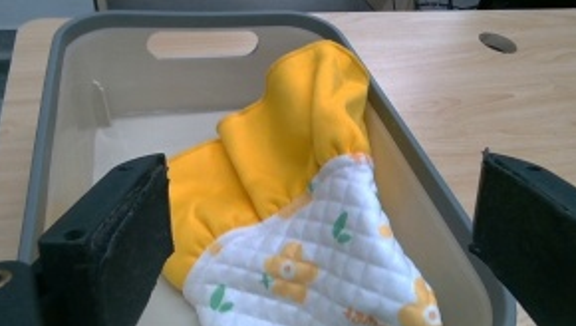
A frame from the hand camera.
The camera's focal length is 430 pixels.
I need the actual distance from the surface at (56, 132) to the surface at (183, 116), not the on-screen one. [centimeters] 13.8 centimeters.
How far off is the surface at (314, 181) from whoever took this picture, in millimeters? 232 millimeters.
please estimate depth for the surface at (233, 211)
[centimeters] 25.0 centimeters.
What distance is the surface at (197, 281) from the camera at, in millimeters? 233 millimeters.
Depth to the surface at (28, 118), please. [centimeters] 33.5 centimeters.
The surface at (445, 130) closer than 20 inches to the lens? Yes.
